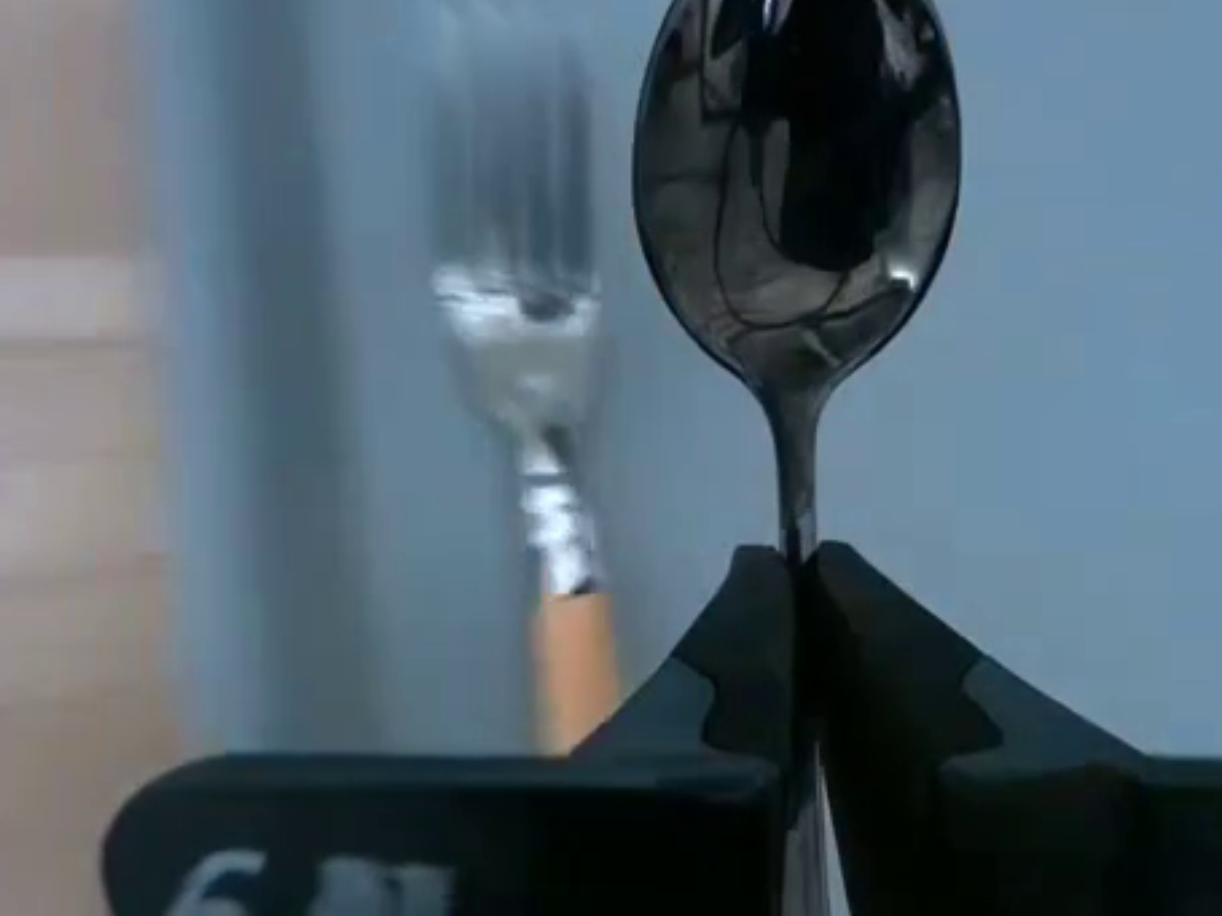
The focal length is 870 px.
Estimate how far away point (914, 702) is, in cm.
6.6
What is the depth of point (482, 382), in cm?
14.6
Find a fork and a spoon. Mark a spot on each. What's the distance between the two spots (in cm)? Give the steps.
Fork: at (517, 283), depth ≈ 15.0 cm
Spoon: at (796, 138), depth ≈ 9.8 cm
Difference across the image ≈ 4.3 cm
Depth difference = 15.0 - 9.8 = 5.2 cm
Total distance = √(difference across the image² + depth difference²) = √(4.3² + 5.2²) = 6.7 cm
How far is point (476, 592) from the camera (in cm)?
14.1
